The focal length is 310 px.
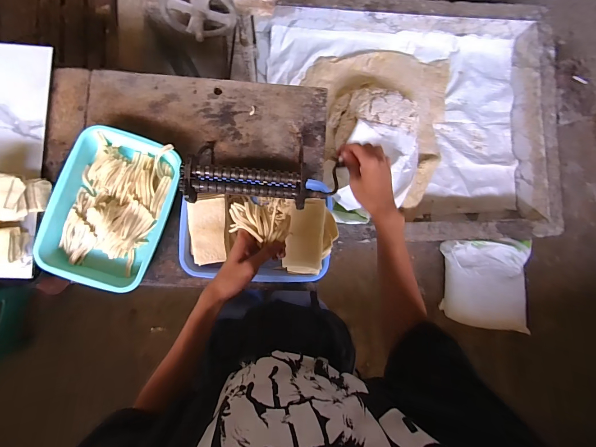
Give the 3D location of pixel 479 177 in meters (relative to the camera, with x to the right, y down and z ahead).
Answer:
(0.972, -0.244, 1.655)

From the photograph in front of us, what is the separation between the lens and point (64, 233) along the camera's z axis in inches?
25.02

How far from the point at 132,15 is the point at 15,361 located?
1498 millimetres

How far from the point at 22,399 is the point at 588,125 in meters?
3.258

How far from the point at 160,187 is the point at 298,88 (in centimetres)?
38.5

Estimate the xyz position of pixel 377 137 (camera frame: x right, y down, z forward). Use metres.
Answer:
(0.347, -0.377, 1.359)

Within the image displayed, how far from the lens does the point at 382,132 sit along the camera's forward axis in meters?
1.376

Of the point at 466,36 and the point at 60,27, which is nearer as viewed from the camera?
the point at 60,27

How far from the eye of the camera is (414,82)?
1.616 meters

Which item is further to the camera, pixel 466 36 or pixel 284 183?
pixel 466 36

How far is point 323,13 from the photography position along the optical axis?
1.467m

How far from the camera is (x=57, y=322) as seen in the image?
4.647 feet

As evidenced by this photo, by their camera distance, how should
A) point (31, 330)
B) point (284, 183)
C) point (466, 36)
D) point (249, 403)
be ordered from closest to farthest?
point (249, 403), point (284, 183), point (31, 330), point (466, 36)

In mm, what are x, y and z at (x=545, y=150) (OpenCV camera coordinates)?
(1207, -355, 1509)

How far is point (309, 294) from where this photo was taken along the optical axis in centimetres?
77.3

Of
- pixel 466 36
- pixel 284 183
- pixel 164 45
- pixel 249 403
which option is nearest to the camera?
pixel 249 403

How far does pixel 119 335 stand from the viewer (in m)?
1.525

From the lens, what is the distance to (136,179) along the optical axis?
661mm

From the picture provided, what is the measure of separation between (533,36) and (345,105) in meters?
1.031

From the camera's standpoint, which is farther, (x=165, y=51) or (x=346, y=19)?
(x=346, y=19)

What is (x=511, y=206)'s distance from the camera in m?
1.680

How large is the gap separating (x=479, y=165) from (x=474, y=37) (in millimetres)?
663

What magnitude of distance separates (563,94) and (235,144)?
5.891 feet
